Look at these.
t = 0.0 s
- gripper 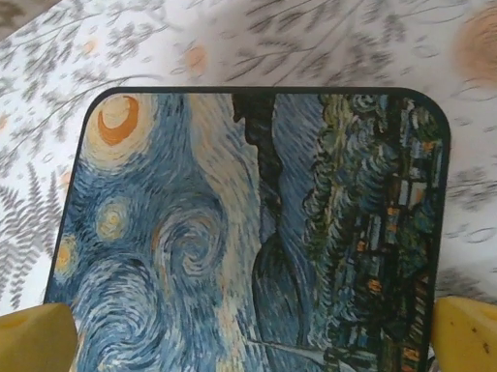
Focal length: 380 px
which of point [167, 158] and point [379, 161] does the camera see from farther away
point [167, 158]
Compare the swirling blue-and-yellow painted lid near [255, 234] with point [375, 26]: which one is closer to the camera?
the swirling blue-and-yellow painted lid near [255, 234]
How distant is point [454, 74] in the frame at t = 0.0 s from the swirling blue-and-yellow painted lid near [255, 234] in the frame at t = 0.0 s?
approximately 12.1 cm
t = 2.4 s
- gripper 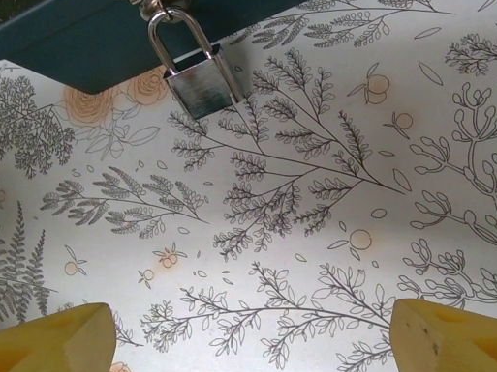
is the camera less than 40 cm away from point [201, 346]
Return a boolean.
true
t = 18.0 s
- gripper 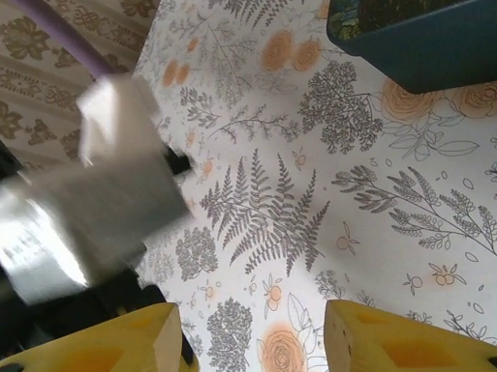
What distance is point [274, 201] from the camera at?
approximately 29.8 cm
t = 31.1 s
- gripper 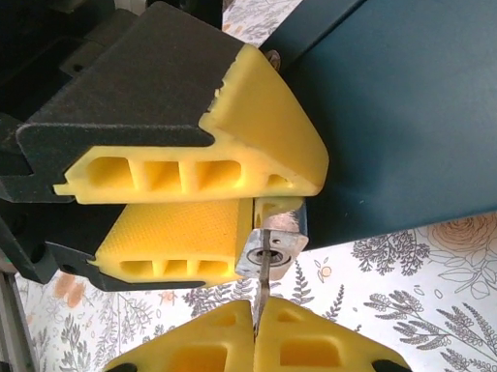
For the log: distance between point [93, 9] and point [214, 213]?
approximately 7.1 cm
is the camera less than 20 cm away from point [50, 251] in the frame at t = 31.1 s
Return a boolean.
true
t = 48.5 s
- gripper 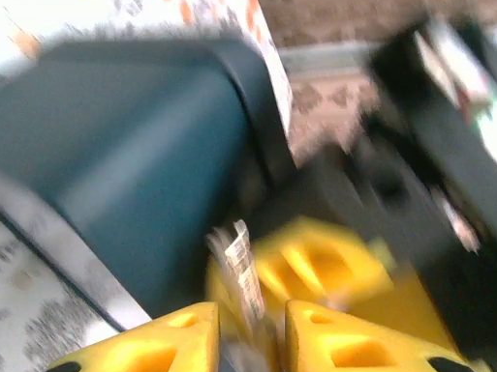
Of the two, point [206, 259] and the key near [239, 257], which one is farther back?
point [206, 259]
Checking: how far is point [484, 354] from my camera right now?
approximately 7.9 cm
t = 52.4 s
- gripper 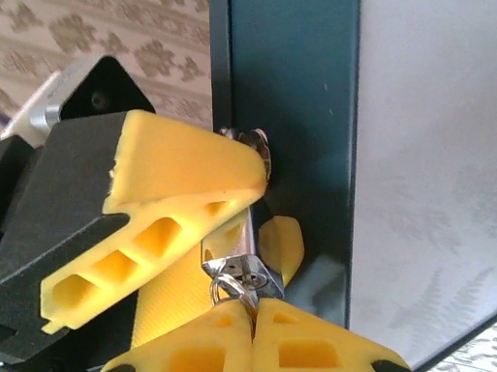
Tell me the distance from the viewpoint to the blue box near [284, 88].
approximately 12.3 cm
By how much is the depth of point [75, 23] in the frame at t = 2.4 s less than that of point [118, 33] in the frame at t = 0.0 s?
10.2 cm
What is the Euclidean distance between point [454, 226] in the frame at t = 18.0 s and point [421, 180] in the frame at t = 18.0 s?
approximately 3.2 cm
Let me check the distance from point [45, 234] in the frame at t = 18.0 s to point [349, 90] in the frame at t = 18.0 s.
approximately 22.7 cm
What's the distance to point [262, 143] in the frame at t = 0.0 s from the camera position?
approximately 11.7 cm
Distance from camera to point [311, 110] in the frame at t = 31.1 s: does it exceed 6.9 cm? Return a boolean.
true
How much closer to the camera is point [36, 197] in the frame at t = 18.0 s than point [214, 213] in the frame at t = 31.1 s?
3.5 cm
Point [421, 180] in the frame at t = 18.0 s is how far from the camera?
approximately 21.2 cm
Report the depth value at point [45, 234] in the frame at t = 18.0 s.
approximately 8.8 cm
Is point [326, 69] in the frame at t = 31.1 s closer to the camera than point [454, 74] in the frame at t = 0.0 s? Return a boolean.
true
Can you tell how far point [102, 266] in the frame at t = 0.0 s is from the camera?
approximately 12.9 cm
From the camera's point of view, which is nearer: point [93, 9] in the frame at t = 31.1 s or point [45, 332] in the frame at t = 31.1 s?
point [93, 9] in the frame at t = 31.1 s
